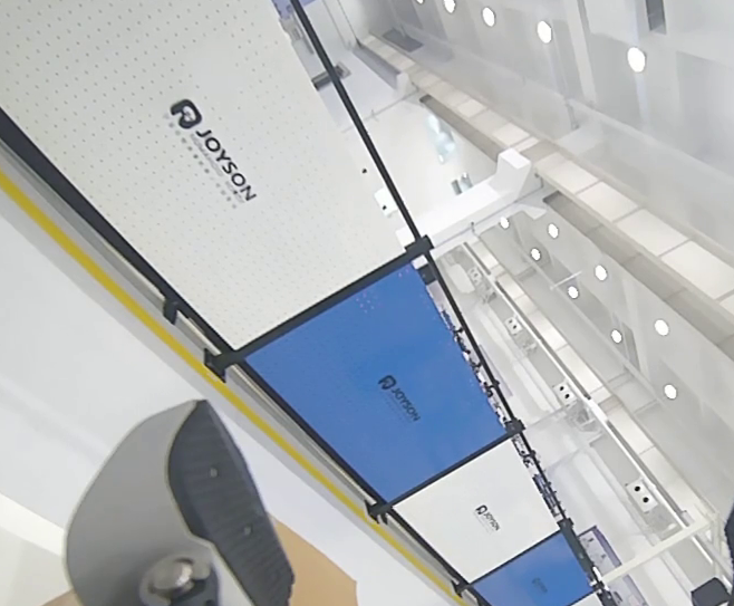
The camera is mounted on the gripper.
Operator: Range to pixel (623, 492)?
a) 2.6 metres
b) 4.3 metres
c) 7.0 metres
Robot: c
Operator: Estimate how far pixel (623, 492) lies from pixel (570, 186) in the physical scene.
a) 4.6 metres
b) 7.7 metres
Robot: a
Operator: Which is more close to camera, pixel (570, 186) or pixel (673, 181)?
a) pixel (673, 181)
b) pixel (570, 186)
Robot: a
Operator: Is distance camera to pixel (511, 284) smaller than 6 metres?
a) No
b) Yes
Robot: a
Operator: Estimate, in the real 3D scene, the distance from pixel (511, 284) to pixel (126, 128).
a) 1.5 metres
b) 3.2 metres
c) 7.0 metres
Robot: c
